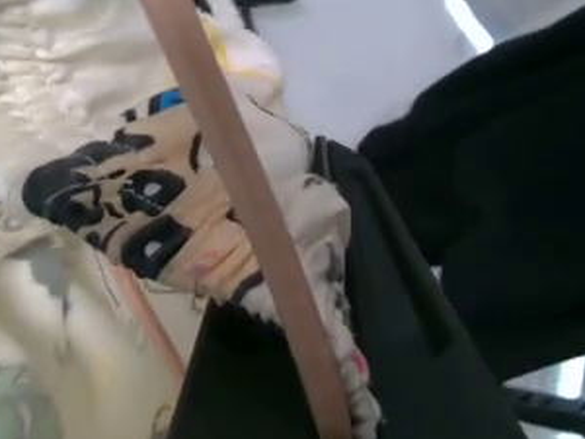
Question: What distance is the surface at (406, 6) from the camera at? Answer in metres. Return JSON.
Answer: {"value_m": 1.34}

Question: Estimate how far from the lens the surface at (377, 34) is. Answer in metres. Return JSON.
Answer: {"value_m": 1.31}

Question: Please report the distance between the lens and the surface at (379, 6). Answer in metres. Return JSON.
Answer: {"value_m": 1.32}

